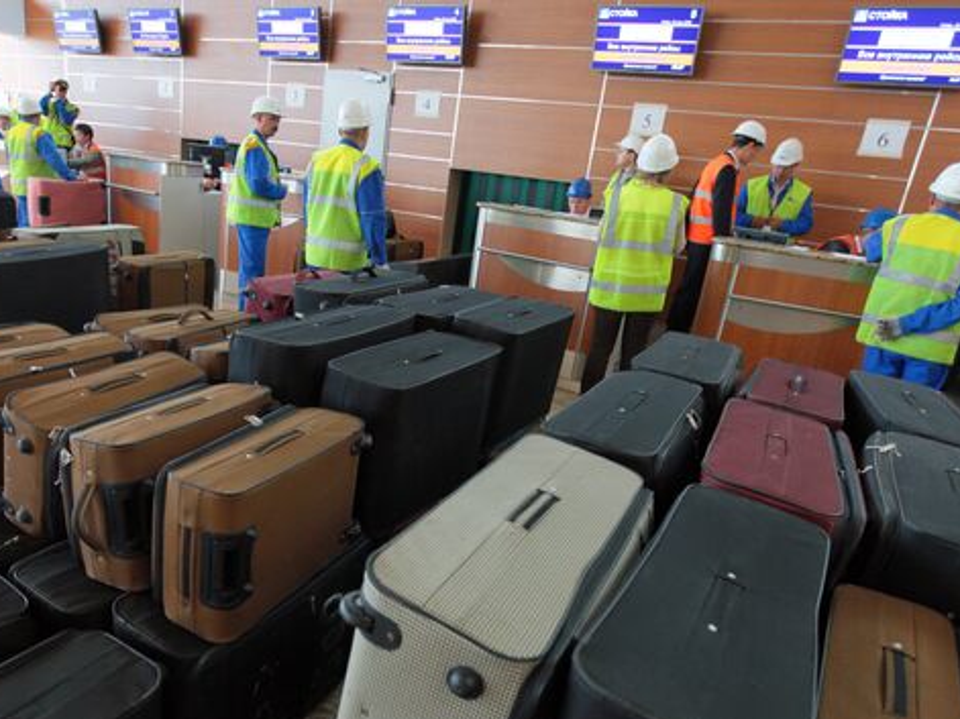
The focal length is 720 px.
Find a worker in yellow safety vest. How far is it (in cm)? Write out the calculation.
Location: (634, 257)
Edges: (590, 388), (665, 135)
Apparent size = √((665 − 590)² + (388 − 135)²) = 264 px
Actual size ≈ 155.9 cm
Depth = focal length × actual size ÷ apparent size = 720 × 155.9 ÷ 264 = 425.2 cm
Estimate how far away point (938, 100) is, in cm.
513.2
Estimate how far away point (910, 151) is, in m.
5.294
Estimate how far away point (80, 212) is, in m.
5.848
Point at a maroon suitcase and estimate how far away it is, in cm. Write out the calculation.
Location: (789, 469)
Edges: (720, 420), (865, 522)
Apparent size = √((865 − 720)² + (522 − 420)²) = 177 px
Actual size ≈ 48.4 cm
Depth = focal length × actual size ÷ apparent size = 720 × 48.4 ÷ 177 = 196.9 cm
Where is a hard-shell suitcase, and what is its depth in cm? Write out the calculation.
Location: (253, 520)
Edges: (168, 618), (345, 416)
Apparent size = √((345 − 168)² + (618 − 416)²) = 269 px
Actual size ≈ 68.5 cm
Depth = focal length × actual size ÷ apparent size = 720 × 68.5 ÷ 269 = 183.3 cm
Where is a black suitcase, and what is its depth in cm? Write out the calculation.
Location: (414, 420)
Edges: (380, 538), (439, 333)
Apparent size = √((439 − 380)² + (538 − 333)²) = 213 px
Actual size ≈ 69.6 cm
Depth = focal length × actual size ÷ apparent size = 720 × 69.6 ÷ 213 = 235.3 cm
